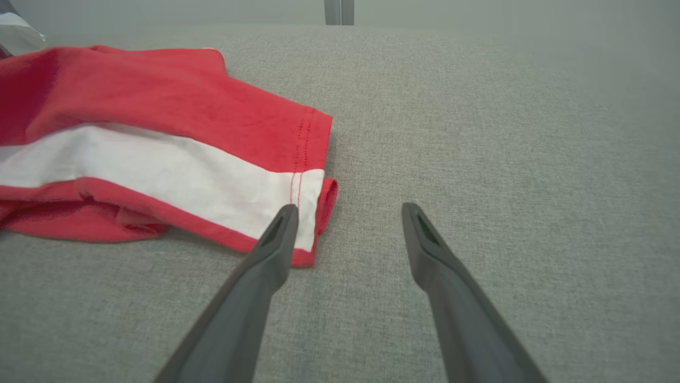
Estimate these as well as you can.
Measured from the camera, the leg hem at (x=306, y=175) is 13.5 cm away.
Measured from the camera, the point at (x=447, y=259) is 7.8 cm away.
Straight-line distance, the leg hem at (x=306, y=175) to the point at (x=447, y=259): 8.1 cm.
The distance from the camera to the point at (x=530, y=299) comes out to 12.2 cm.
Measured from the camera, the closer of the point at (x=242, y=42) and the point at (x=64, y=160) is the point at (x=64, y=160).
